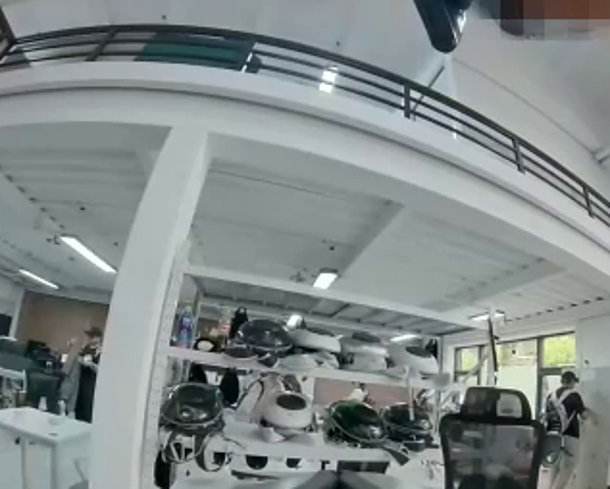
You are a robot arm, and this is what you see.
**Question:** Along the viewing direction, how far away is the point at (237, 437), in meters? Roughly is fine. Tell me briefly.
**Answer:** Approximately 1.2 metres.

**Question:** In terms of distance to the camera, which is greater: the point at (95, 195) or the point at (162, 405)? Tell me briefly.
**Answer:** It would be the point at (95, 195).

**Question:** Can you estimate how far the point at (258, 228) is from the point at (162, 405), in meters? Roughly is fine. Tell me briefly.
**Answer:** About 2.1 metres.

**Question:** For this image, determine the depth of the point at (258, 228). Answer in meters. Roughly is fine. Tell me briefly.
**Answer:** Somewhere near 3.1 metres.

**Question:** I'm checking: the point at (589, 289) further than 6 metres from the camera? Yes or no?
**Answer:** no

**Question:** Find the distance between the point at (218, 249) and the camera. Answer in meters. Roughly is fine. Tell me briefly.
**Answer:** It's roughly 3.6 metres from the lens.

